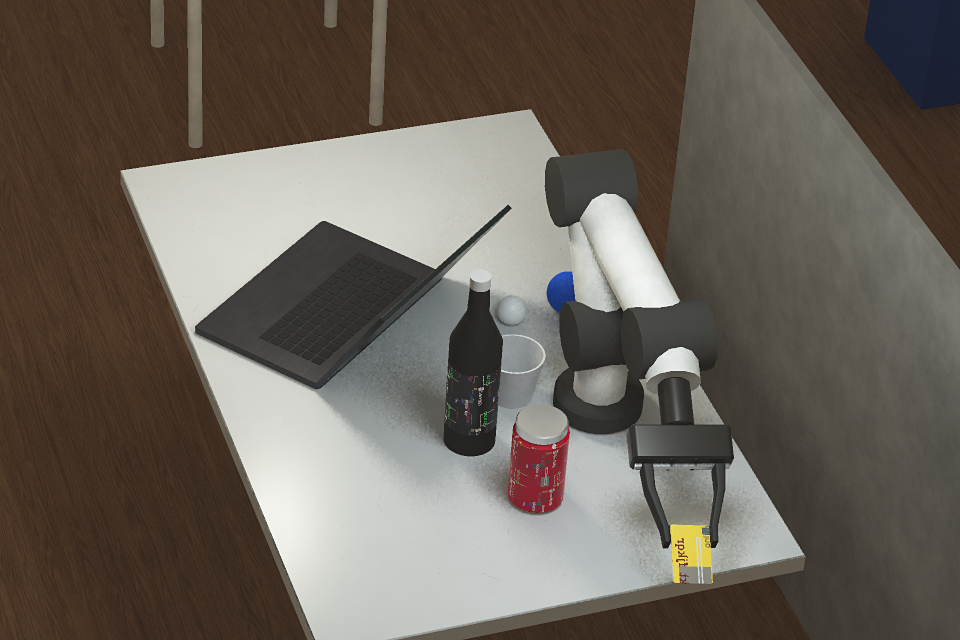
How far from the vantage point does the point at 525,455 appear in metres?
3.999

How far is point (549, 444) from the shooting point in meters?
3.987

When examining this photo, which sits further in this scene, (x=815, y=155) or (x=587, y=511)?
(x=815, y=155)

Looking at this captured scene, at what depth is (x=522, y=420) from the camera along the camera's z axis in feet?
13.128

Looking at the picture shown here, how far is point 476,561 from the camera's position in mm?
3981

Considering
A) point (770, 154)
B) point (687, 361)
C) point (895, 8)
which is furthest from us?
point (895, 8)

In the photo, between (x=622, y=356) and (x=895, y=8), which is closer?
(x=622, y=356)

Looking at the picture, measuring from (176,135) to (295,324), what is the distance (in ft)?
5.265

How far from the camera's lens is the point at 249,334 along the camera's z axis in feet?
14.189

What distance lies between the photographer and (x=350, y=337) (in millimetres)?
4332

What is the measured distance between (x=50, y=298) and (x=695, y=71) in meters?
1.349

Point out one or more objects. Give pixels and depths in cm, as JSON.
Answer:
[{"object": "laptop", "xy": [324, 302], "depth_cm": 439.4}, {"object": "jar", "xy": [538, 458], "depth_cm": 399.5}]

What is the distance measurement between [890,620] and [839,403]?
0.350 metres

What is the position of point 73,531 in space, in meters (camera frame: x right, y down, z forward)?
(-0.698, 0.363, 4.931)

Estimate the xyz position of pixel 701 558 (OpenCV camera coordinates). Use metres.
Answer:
(0.300, 0.323, 3.892)

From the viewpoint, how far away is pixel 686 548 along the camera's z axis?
3896 millimetres

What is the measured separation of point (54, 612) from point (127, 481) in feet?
1.129

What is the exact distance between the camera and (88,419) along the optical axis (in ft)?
16.938
